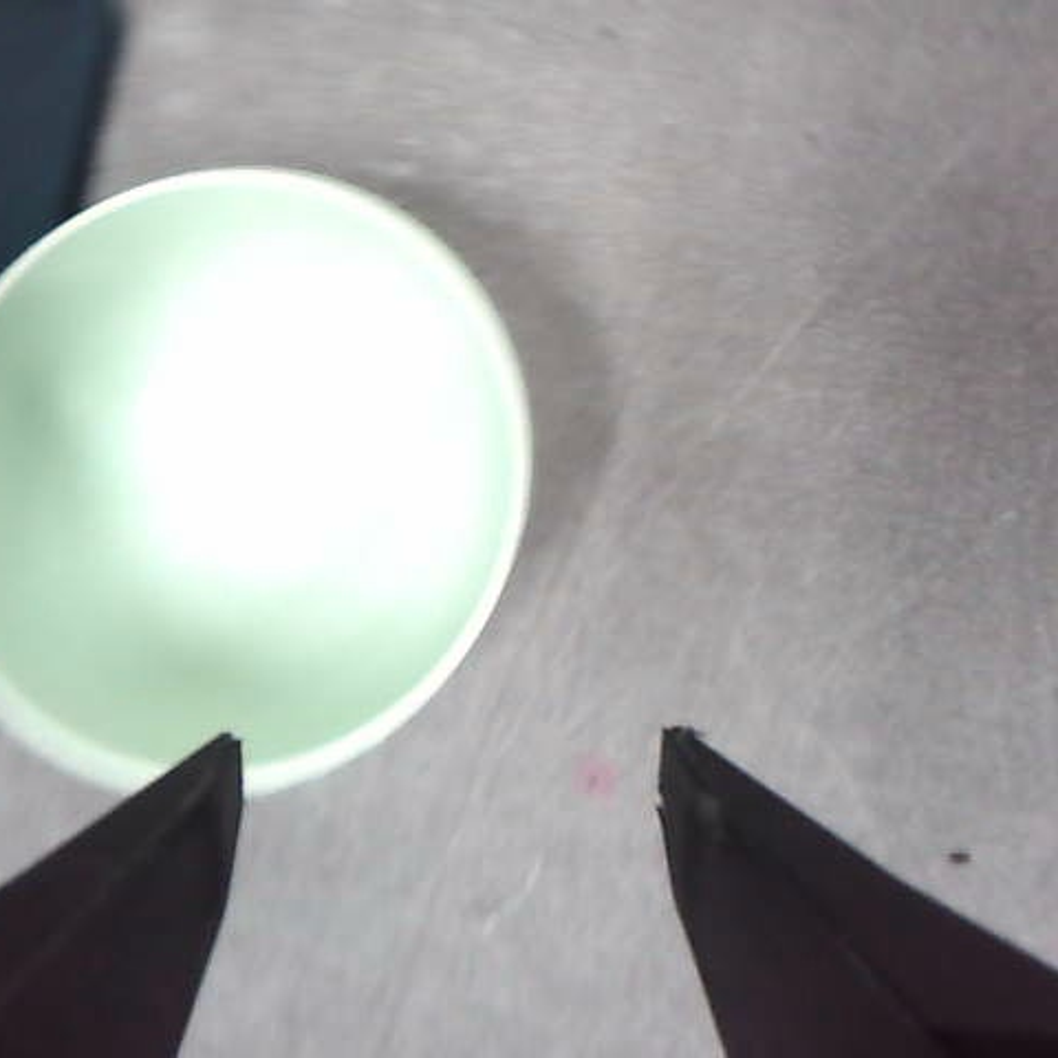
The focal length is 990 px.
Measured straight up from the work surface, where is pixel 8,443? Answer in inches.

1.3 in.

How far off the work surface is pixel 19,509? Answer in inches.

1.1 in.

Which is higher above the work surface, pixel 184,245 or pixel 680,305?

Pixel 184,245.

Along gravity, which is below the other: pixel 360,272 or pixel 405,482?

Pixel 405,482.

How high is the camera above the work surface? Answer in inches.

10.4 in.

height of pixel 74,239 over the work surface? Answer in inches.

2.0 in.

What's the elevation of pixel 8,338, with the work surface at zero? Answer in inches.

1.8 in.

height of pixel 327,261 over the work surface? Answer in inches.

1.1 in.

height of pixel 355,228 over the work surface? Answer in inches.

1.7 in.

